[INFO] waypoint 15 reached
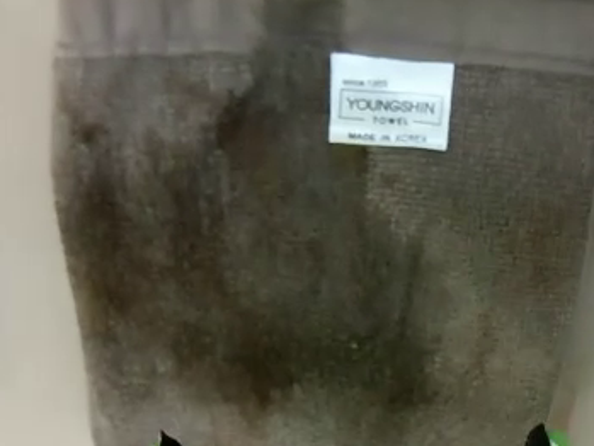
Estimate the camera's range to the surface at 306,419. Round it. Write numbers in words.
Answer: Nineteen centimetres.
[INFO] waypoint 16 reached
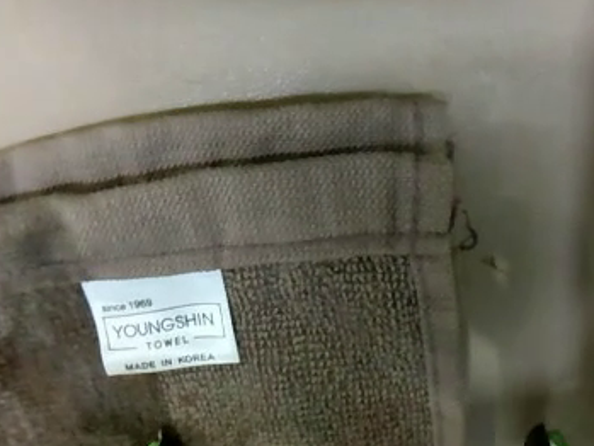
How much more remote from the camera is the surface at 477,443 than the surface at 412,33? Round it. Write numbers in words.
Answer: Three centimetres.
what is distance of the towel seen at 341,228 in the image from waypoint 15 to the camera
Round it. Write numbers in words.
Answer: Seventeen centimetres.
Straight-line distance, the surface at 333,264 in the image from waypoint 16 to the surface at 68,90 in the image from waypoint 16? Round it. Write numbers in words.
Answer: Seven centimetres.
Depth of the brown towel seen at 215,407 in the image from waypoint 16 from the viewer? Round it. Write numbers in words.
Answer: Thirteen centimetres.
